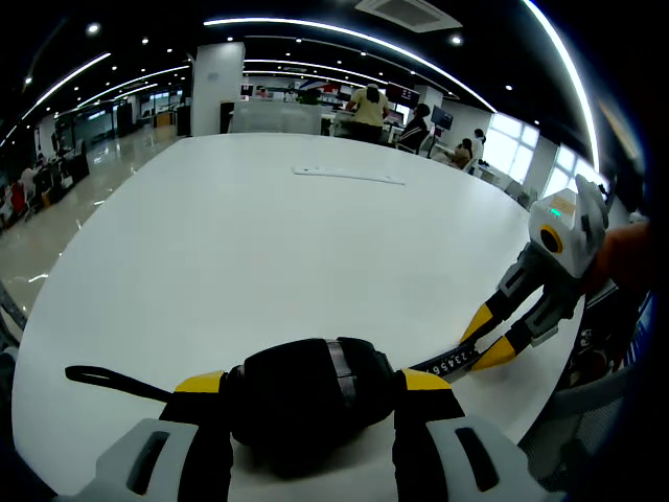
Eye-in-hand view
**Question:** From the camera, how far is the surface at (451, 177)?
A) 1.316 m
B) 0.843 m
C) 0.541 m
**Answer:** B)

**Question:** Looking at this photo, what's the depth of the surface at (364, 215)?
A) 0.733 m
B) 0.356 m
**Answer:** B)

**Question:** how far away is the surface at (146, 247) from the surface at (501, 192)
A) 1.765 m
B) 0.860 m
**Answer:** A)

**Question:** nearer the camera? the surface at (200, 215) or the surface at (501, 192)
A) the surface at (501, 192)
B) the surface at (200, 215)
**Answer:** B)

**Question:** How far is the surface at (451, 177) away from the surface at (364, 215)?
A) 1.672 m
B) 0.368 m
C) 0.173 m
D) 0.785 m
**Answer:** D)

